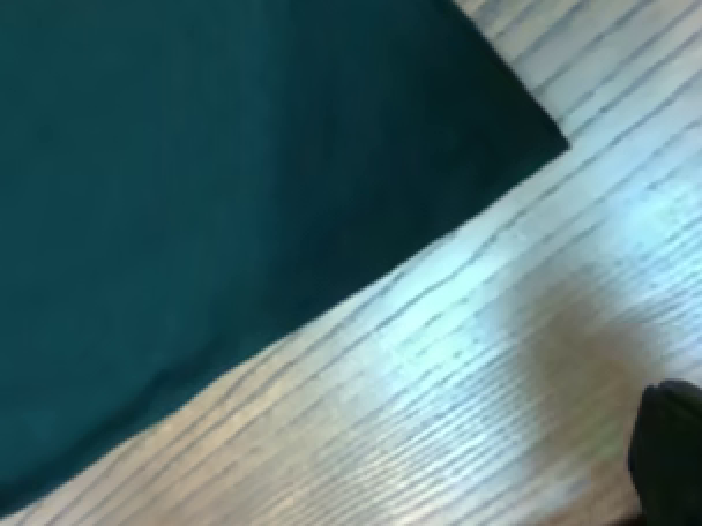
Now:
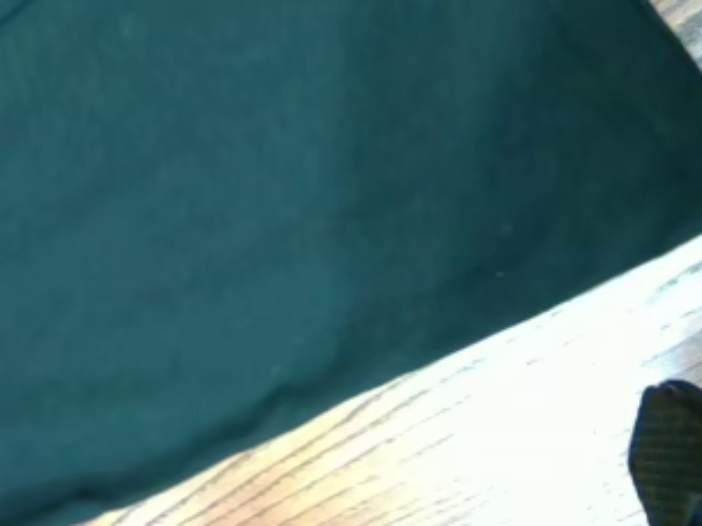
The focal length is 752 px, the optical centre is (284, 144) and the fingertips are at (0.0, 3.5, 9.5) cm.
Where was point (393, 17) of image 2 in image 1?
[231, 18]
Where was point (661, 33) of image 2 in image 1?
[458, 19]
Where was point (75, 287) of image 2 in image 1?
out of view
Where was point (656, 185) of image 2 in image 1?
[467, 152]
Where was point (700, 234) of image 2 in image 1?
[506, 192]
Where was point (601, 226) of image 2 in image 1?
[425, 193]
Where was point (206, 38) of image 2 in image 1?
[64, 45]
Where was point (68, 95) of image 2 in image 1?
out of view
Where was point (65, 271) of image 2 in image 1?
out of view
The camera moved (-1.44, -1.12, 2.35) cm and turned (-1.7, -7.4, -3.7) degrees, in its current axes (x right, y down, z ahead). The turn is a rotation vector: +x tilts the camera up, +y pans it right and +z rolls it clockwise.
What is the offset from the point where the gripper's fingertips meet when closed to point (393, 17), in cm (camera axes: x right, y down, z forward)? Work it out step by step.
In image 1: (231, 18)
Lens distortion: small
Without the rotation = (231, 18) rotated by (1.7, 7.4, 3.7) degrees = (337, -5)
Shift in x = 337 − 393 = -56 px
Pixels from centre = 337 − 284 = 53 px
Depth = (focal length × move right − pixels from centre × move ahead) ÷ shift = (752 × (-1.44) − 53 × 2.35) ÷ (-56) = (-1082.88 − 124.55) ÷ (-56) = -1207.43 ÷ (-56) = 21.6 cm
Right of the camera = (x − centre x) × depth ÷ focal length = (393 − 284) × 21.6 ÷ 752 = 3.1 cm
Down from the camera = (y − centre y) × depth ÷ focal length = (17 − 144) × 21.6 ÷ 752 = -3.6 cm
Offset = (right, down, depth) − fingertips = (3.1, -3.6, 21.6) − (0.0, 3.5, 9.5) = (3.1, -7.1, 12.1) cm
Is that point where the fingertips would close? no
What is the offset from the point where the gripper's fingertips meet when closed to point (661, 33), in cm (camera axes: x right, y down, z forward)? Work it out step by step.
In image 1: (458, 19)
Lens distortion: small
Without the rotation = (458, 19) rotated by (1.7, 7.4, 3.7) degrees = (574, 6)
Shift in x = 574 − 661 = -87 px
Pixels from centre = 574 − 284 = 290 px
Depth = (focal length × move right − pixels from centre × move ahead) ÷ shift = (752 × (-1.44) − 290 × 2.35) ÷ (-87) = (-1082.88 − 681.5) ÷ (-87) = -1764.38 ÷ (-87) = 20.3 cm
Right of the camera = (x − centre x) × depth ÷ focal length = (661 − 284) × 20.3 ÷ 752 = 10.2 cm
Down from the camera = (y − centre y) × depth ÷ focal length = (33 − 144) × 20.3 ÷ 752 = -3.0 cm
Offset = (right, down, depth) − fingertips = (10.2, -3.0, 20.3) − (0.0, 3.5, 9.5) = (10.2, -6.5, 10.8) cm
Is that point where the fingertips would close? no
